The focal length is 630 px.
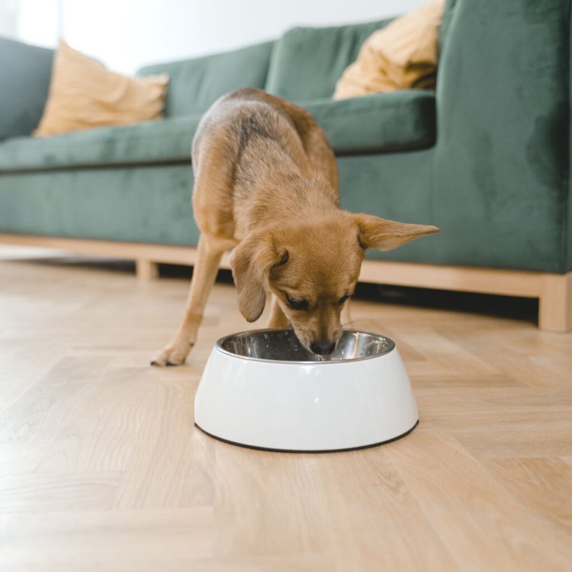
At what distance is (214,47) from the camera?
5160 millimetres

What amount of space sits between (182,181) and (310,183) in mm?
1512

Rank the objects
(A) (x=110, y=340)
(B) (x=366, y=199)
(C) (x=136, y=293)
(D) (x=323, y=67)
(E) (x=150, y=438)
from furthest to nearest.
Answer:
(D) (x=323, y=67) → (C) (x=136, y=293) → (B) (x=366, y=199) → (A) (x=110, y=340) → (E) (x=150, y=438)

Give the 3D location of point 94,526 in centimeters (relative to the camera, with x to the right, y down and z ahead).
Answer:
(-26, 33, 85)

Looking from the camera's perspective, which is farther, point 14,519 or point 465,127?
point 465,127

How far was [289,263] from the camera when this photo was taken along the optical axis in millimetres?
1389

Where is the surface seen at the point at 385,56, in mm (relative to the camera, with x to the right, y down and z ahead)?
(448, -1032, 2807)

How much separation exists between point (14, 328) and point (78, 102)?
2.24 meters

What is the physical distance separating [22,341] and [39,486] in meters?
1.15

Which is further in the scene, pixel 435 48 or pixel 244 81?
pixel 244 81

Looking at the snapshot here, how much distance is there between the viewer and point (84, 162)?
11.2ft

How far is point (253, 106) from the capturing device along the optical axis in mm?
1947

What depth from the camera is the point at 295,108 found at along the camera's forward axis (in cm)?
221

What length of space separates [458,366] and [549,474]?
0.68 meters

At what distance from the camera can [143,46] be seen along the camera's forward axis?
5.64 meters

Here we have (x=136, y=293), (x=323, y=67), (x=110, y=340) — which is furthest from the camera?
(x=323, y=67)

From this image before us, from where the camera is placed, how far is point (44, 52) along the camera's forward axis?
14.0ft

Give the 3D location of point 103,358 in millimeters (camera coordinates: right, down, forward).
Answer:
(-524, 208, 1796)

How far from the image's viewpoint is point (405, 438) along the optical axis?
1.17 metres

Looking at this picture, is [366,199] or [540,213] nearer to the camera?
[540,213]

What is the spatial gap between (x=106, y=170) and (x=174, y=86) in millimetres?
1266

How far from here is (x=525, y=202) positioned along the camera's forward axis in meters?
2.08

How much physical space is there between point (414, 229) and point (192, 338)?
756 millimetres
